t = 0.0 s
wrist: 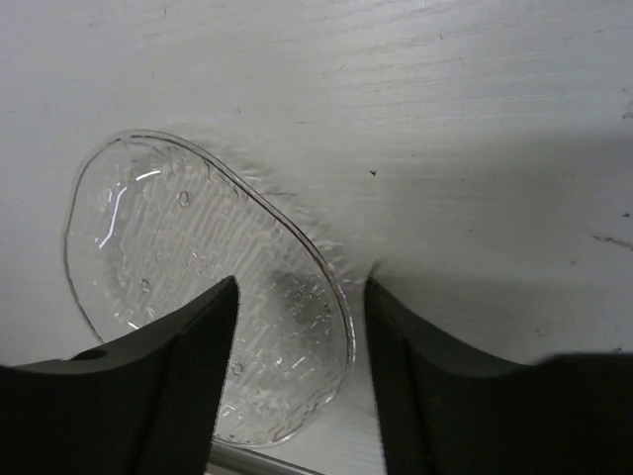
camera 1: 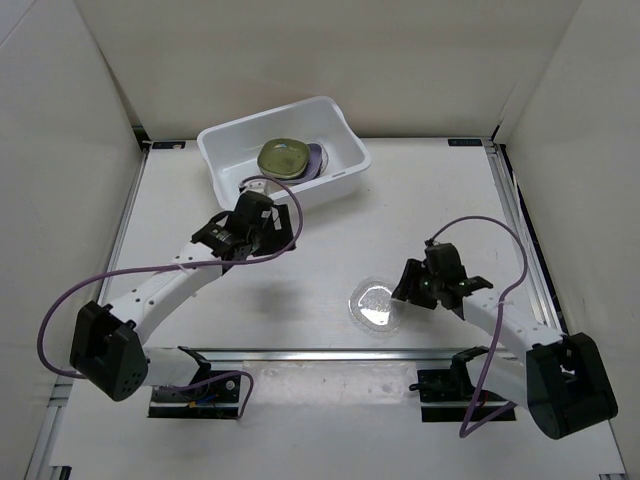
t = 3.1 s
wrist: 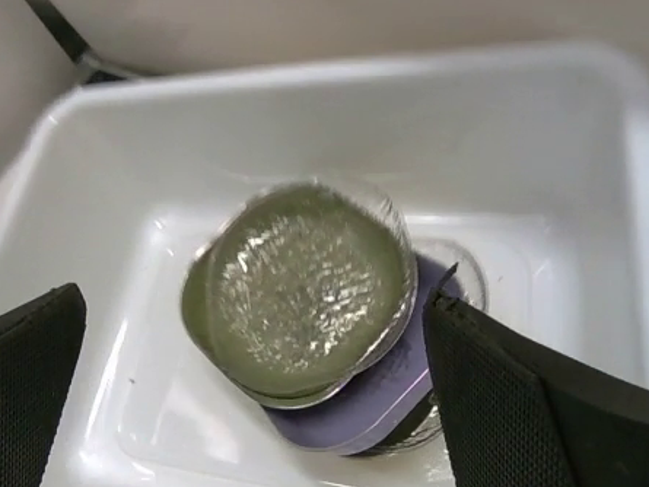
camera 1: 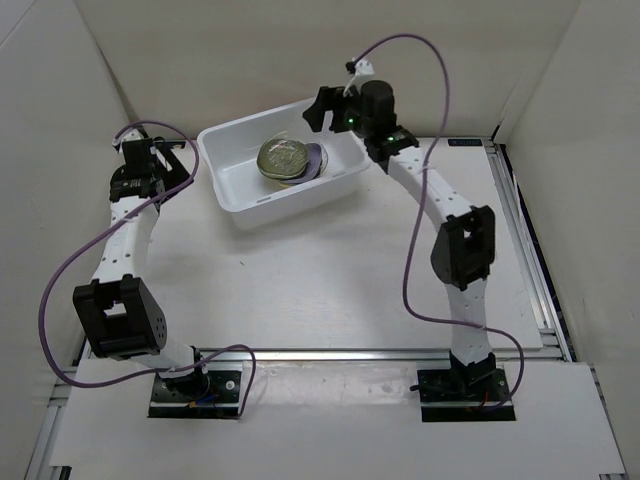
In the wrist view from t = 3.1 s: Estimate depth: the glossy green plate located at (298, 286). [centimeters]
Depth: 39.9 cm.
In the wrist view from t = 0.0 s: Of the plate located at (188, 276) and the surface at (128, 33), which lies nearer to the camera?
Should be the surface at (128, 33).
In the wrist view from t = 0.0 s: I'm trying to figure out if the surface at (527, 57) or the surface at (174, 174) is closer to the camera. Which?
The surface at (527, 57) is nearer.
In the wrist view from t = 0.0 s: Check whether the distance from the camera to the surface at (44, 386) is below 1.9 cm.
No
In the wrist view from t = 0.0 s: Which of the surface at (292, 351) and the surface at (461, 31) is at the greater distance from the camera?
The surface at (292, 351) is further away.
